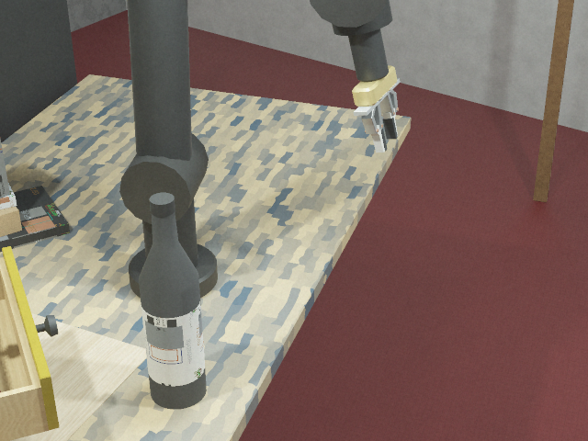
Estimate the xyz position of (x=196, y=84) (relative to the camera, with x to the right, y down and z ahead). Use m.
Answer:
(-0.433, -0.604, 4.557)

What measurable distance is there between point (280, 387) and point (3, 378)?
1.60m

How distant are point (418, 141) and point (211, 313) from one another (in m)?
2.61

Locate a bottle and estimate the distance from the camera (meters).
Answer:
(172, 314), 1.288 meters

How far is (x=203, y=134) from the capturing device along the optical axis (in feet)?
6.81

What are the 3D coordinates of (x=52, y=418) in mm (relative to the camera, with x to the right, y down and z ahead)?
(-271, 223, 1158)

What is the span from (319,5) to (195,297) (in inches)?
15.91

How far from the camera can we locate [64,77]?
2326mm

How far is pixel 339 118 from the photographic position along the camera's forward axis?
7.004 ft

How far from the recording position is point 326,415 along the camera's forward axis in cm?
269.1

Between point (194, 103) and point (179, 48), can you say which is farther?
point (194, 103)

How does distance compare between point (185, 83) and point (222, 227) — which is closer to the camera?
point (185, 83)

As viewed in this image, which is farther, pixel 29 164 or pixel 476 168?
pixel 476 168

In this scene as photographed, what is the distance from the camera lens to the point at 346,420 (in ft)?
8.78

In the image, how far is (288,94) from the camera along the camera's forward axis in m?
4.45

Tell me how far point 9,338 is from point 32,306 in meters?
0.27

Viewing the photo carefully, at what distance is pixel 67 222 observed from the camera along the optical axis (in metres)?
1.75

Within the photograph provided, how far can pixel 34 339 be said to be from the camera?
1.19 meters
